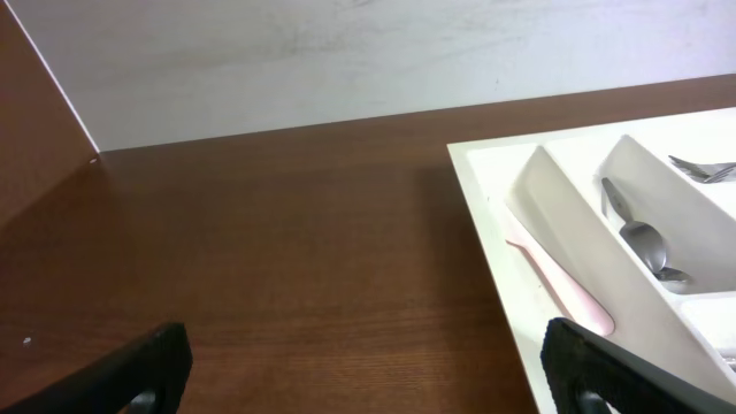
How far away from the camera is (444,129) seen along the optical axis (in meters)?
0.54

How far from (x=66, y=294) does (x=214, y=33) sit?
0.39m

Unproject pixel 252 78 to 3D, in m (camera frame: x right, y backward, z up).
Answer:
(-0.183, -0.581, 0.202)

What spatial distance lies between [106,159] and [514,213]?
0.65 meters

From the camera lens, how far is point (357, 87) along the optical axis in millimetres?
586

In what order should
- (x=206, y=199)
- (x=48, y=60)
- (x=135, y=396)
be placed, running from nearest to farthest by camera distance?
1. (x=135, y=396)
2. (x=206, y=199)
3. (x=48, y=60)

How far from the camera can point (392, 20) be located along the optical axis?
1.742ft

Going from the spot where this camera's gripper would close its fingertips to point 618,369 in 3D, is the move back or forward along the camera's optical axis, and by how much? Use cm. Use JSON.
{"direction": "back", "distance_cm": 2.7}

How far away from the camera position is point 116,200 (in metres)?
0.51

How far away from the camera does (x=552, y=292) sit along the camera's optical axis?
28.9cm

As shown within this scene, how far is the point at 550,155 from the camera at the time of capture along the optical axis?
36.1 centimetres

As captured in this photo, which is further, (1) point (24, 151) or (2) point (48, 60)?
(2) point (48, 60)

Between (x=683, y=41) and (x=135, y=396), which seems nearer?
(x=135, y=396)

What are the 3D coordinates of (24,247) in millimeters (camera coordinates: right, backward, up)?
(-418, -448, -48)

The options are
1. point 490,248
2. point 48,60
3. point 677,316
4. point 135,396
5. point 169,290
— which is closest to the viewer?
point 135,396

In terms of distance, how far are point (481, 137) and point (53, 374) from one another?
50.7cm

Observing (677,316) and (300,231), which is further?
(300,231)

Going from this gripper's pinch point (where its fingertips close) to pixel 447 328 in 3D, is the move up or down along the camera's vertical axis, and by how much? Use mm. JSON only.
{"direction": "down", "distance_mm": 56}

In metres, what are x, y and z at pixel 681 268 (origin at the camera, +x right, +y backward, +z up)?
(0.244, -0.289, -0.047)

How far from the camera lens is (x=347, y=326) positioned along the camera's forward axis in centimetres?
29.2

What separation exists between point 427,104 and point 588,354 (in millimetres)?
560

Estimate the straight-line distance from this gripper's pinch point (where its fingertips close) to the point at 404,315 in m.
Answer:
0.21

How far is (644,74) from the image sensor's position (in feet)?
1.83

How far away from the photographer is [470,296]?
29.8 centimetres

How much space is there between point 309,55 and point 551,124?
360mm

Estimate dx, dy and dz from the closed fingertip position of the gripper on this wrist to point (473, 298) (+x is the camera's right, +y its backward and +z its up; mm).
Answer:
(83, -200, -38)
